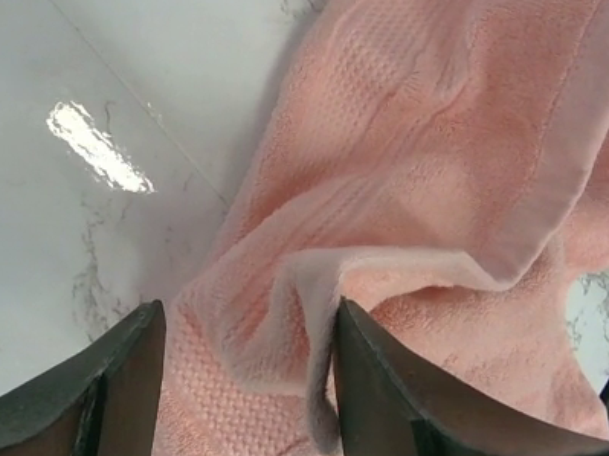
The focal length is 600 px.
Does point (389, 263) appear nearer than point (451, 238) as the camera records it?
Yes

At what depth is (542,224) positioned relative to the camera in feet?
0.700

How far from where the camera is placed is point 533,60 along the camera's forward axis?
8.39 inches

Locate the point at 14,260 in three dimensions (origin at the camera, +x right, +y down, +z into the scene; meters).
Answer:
(-0.091, 0.010, 0.180)

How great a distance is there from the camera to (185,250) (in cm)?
21.7

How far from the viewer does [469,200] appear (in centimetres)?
22.7

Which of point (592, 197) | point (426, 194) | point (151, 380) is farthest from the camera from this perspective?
point (592, 197)

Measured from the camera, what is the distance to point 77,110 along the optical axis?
18.6 cm

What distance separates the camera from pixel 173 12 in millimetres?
201

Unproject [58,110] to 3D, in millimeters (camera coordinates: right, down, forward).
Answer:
(-77, -37, 182)

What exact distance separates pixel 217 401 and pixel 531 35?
0.165 m

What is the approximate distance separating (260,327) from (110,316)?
0.058m

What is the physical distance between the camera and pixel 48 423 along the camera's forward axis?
71 millimetres

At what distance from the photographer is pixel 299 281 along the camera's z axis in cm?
16.0

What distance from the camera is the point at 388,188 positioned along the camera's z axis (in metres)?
0.223

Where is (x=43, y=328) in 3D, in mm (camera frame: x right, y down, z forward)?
(-85, 33, 188)

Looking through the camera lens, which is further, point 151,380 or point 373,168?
point 373,168

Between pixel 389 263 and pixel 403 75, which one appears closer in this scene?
pixel 389 263

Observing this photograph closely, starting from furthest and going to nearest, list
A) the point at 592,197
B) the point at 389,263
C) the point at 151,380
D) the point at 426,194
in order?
1. the point at 592,197
2. the point at 426,194
3. the point at 389,263
4. the point at 151,380

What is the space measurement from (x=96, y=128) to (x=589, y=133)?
0.160m

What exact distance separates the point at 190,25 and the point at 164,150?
1.74 inches

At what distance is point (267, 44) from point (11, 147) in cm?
10.1

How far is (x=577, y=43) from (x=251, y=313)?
13.7cm
